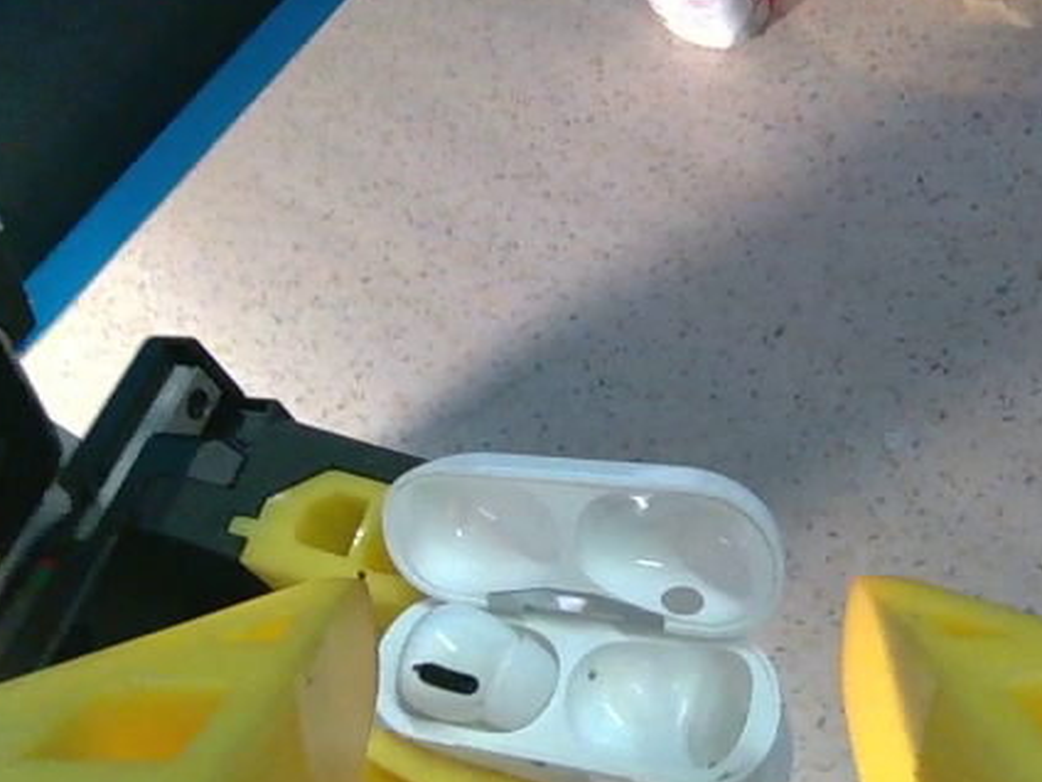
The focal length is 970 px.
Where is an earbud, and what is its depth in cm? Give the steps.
Pixel: (473, 667)
Opposite edges: (407, 647), (551, 695)
Size in pixels = sqrt((551 - 407)^2 + (695 - 647)^2) = 152 px
Real size ≈ 2.1 cm
Depth = focal length * real size / size in pixels = 970 * 2.1 / 152 = 13.4 cm
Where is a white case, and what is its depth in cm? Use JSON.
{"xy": [642, 569], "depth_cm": 13.2}
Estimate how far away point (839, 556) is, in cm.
33.8
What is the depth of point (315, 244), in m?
0.527
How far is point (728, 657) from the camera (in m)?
0.127
